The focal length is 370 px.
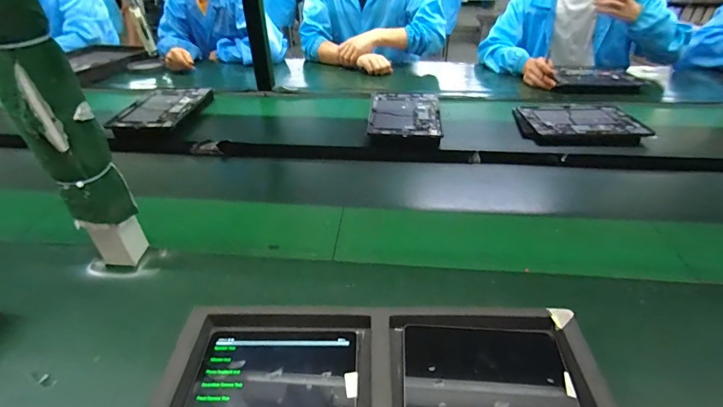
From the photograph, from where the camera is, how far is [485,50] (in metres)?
1.284

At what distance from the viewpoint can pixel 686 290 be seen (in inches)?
18.34

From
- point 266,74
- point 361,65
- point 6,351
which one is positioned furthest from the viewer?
point 361,65

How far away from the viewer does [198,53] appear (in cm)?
137.9

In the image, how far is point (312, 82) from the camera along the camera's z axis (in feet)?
4.292

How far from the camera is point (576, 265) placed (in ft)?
1.662

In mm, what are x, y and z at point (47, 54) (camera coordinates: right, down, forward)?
(-302, -143, 353)

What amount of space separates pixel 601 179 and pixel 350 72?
0.844 metres

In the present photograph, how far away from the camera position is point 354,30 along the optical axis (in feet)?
4.403

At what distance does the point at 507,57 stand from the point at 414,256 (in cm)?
91.6

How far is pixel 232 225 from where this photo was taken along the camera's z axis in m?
0.595

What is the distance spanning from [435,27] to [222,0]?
2.388 feet

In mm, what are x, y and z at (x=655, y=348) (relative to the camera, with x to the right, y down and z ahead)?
(344, 170, 431)

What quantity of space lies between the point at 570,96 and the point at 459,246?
727mm

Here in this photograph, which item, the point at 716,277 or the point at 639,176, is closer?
the point at 716,277

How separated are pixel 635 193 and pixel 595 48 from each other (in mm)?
831

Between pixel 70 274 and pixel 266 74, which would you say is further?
pixel 266 74

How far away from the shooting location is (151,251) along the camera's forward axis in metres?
0.529

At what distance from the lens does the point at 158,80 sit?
1.285 m

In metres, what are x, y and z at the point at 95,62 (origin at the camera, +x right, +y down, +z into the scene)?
(-0.860, -0.457, 1.189)

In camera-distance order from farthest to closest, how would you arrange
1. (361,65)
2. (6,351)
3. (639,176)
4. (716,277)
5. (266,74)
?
(361,65) > (266,74) > (639,176) > (716,277) > (6,351)

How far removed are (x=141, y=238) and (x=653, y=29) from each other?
1416 millimetres
